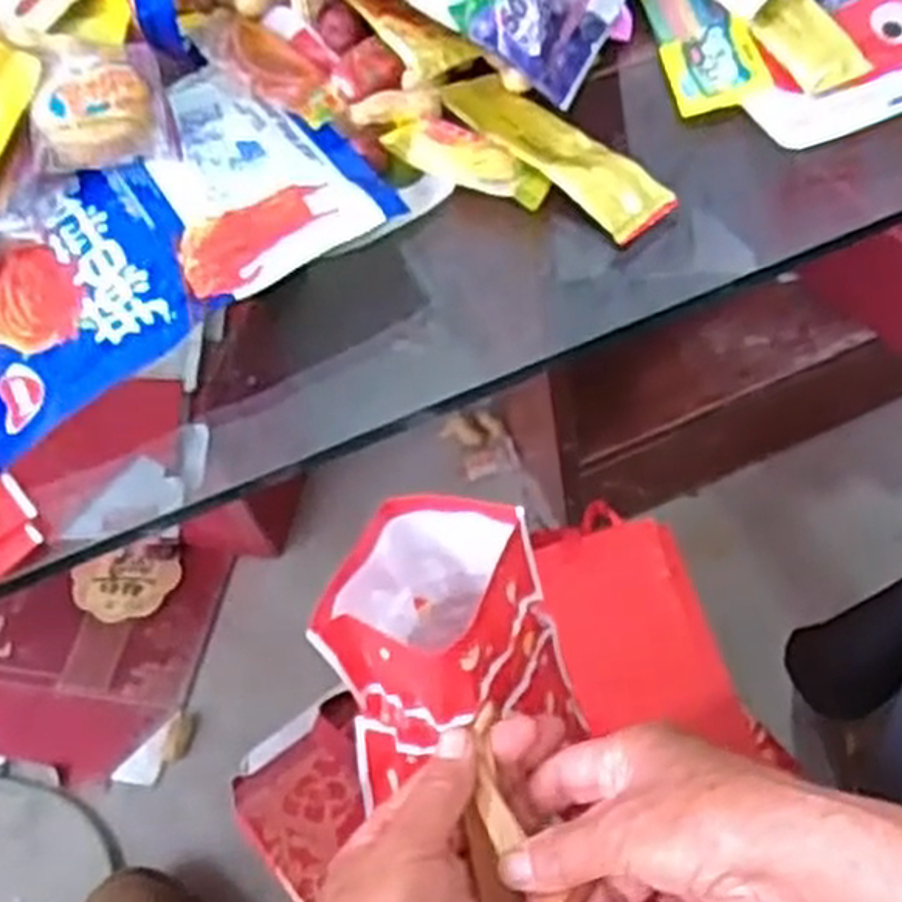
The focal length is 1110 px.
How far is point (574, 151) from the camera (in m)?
0.45
